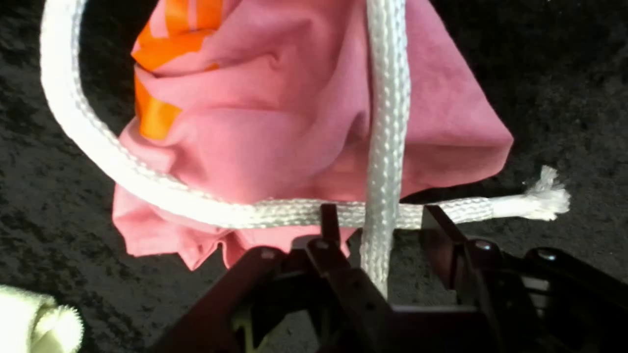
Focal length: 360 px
Prompt: Quick one: depth of the crumpled pink cloth at pixel <275, 122>? Answer in meters. Round it. Digits only.
Response: 0.15

Prompt: What's the 3D distance the crumpled pink cloth at pixel <275, 122> to the surface at <37, 199>? Answer in meters. Round it. Digits only.
Response: 0.21

Prompt: Of the two, the surface at <227, 41> and the surface at <37, 199>, which is closest to the camera?
Response: surface at <227, 41>

Prompt: how far the surface at <90, 83> from the surface at <264, 170>
Answer in meters. Round it. Digits only.
Response: 0.14

Prompt: I want to know how far the surface at <492, 131> is from the camera. Answer in meters. Round it. Digits only.
Response: 0.16

Prompt: distance from the surface at <144, 280> to the surface at <492, 131>? Answer in meters. Round it. Digits only.
Response: 0.25

Prompt: Which is closest to the camera between the surface at <495, 248> and the surface at <90, 83>?
Response: surface at <495, 248>

Prompt: The surface at <264, 170> and the surface at <144, 280>: which of them is farther from the lens?
Response: surface at <144, 280>

